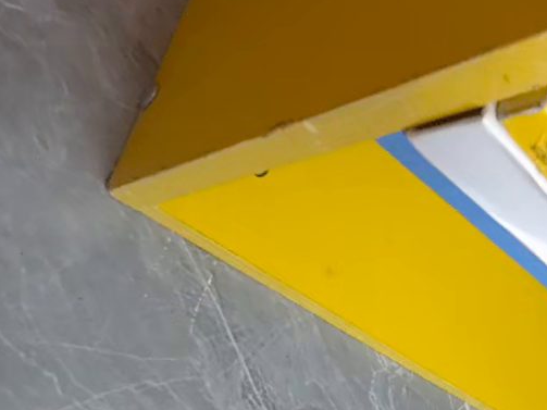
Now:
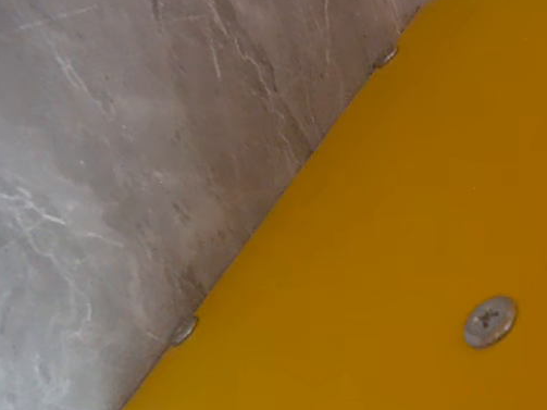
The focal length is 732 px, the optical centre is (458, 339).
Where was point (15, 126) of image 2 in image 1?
out of view
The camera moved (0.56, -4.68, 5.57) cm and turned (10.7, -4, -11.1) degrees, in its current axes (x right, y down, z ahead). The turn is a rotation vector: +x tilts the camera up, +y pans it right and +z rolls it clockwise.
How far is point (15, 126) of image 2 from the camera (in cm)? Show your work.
Match in image 1: out of view, so can't triangulate
Estimated depth ≈ 20.3 cm
